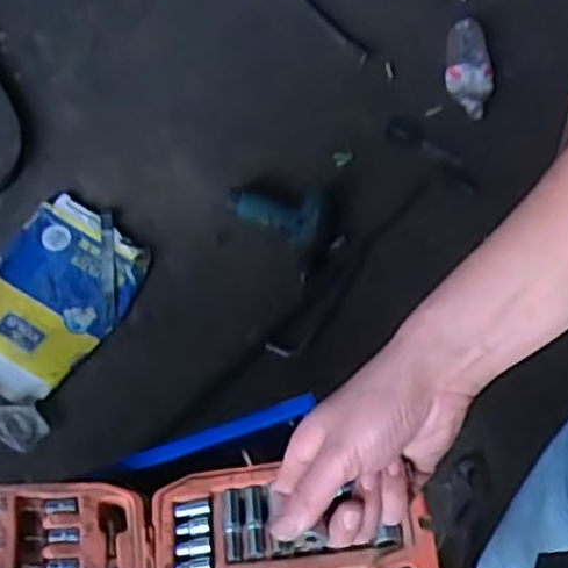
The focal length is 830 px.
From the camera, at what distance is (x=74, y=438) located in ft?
4.147

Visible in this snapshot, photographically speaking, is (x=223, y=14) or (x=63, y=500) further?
(x=223, y=14)

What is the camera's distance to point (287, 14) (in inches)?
65.65

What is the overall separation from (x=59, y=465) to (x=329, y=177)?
676mm

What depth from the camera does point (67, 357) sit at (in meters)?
1.315

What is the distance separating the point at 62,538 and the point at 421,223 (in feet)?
3.417

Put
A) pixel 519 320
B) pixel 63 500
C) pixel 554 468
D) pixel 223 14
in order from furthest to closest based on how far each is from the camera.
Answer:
pixel 223 14
pixel 554 468
pixel 63 500
pixel 519 320

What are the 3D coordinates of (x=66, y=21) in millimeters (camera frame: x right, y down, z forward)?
(-383, -458, 1522)

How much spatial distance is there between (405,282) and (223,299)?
0.309 meters

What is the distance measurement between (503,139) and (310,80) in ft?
1.242

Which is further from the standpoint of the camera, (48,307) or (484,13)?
(484,13)

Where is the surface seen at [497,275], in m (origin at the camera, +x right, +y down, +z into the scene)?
(0.106, -0.003, 0.420)

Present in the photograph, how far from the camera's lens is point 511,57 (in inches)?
66.60

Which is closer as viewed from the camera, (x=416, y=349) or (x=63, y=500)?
(x=416, y=349)

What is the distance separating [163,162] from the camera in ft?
4.816

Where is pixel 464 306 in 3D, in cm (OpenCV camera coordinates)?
(9.0, 1.2, 42.4)

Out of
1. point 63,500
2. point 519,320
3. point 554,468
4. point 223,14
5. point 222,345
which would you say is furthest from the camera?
point 223,14

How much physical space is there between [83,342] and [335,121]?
24.86 inches

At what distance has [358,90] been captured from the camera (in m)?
1.675

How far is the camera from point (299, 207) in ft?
4.792

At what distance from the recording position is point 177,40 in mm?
1572

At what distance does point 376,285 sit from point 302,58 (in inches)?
20.10

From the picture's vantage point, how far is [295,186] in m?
1.475
